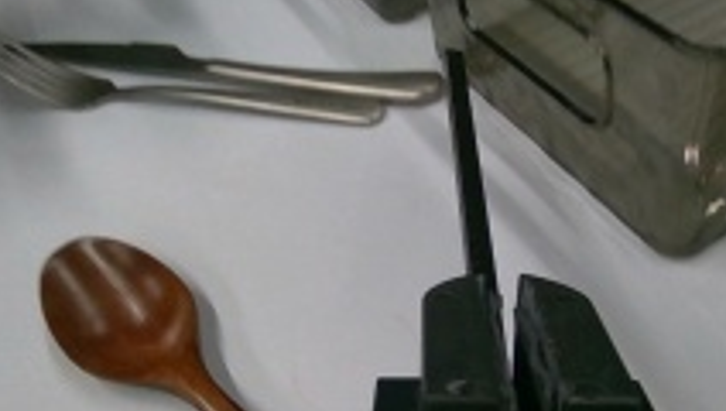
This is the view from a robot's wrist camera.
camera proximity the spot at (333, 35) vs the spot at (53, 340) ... spot at (53, 340)
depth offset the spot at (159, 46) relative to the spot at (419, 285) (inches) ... 5.2
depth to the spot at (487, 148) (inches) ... 10.9
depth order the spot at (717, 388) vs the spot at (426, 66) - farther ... spot at (426, 66)
